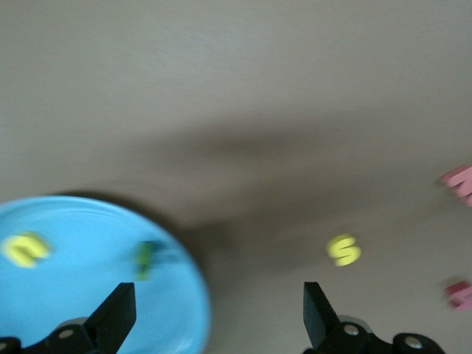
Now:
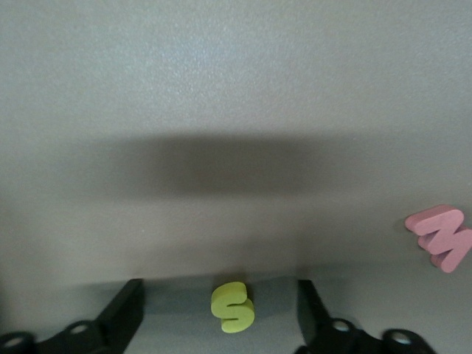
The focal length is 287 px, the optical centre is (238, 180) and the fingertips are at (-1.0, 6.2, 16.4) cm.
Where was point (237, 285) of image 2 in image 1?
[346, 235]
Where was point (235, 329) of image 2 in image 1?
[346, 262]
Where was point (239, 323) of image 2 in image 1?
[349, 258]
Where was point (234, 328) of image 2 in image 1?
[346, 262]
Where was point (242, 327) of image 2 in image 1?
[350, 261]
